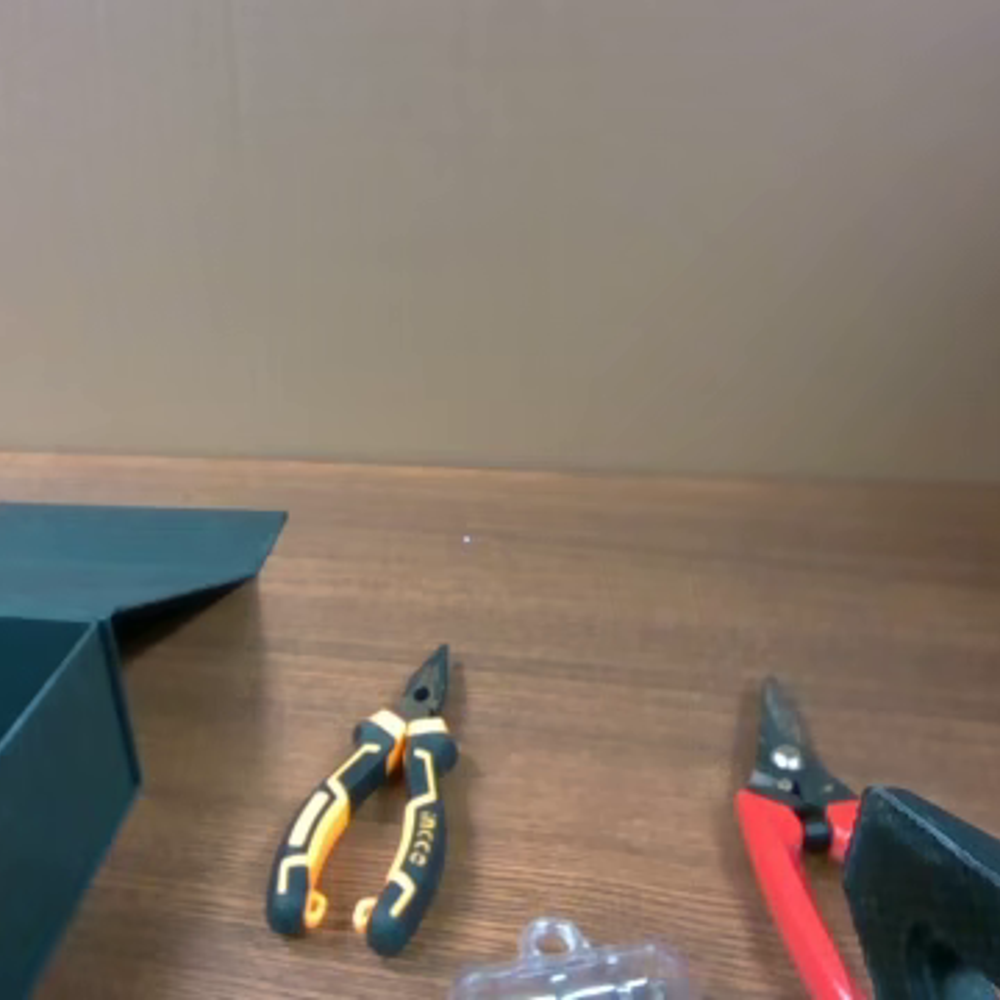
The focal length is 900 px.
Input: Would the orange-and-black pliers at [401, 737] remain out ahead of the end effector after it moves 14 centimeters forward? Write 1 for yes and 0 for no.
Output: 1
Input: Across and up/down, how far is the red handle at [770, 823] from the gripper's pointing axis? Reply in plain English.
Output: The in-plane displacement from the gripper axis to the red handle at [770, 823] amounts to 12.6 centimeters to the right and 16.7 centimeters down.
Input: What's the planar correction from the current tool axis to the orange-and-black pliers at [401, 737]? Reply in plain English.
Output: In the gripper's frame, pointing the fingers straight at the orange-and-black pliers at [401, 737] calls for a shift of 0.7 centimeters to the left and 16.7 centimeters down.
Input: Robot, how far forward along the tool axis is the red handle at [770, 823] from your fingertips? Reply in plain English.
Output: Moving straight along its axis, the tool tip reaches the level of the red handle at [770, 823] after 17.1 centimeters.
